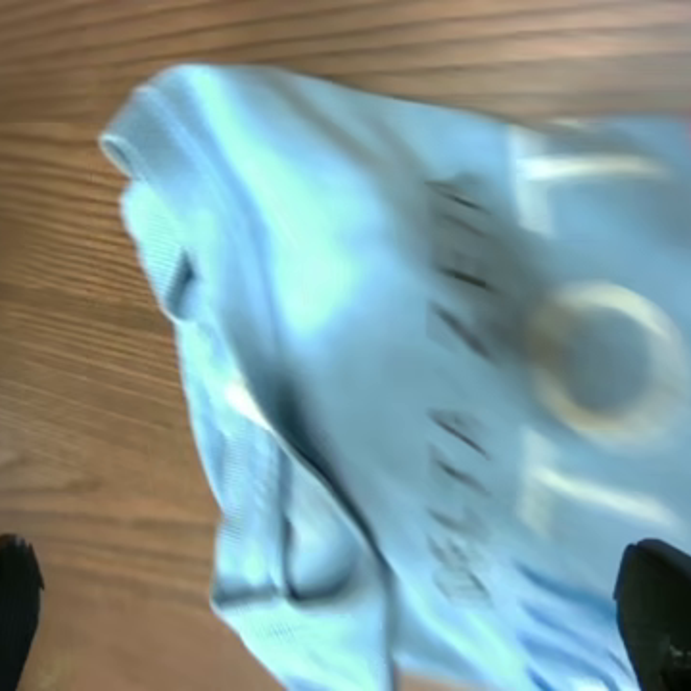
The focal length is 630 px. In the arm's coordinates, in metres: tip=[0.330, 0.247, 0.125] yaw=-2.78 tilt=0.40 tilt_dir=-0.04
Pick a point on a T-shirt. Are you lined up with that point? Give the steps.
T-shirt: pixel (555, 334)
Going straight down, the gripper lands at: (466, 351)
Error right in the picture ≈ 0.028 m
Error up in the picture ≈ 0.008 m
Picture right, in the arm's axes = (cos(yaw), sin(yaw)) = (cos(-2.78), sin(-2.78)) = (-0.935, -0.354)
Picture up, in the arm's axes = (-sin(yaw), cos(yaw)) = (0.354, -0.935)
Move = error right × picture right + error up × picture up = 0.028 × (-0.935, -0.354) + 0.008 × (0.354, -0.935) = (-0.023, -0.017) m
New position = tip + move = (0.330, 0.247) + (-0.023, -0.017) = (0.307, 0.230) m
Length of the move = √((-0.023)² + (-0.017)²) = 0.029 m
Lined up (within 0.02 m)? 0.029 ≥ 0.02, so no
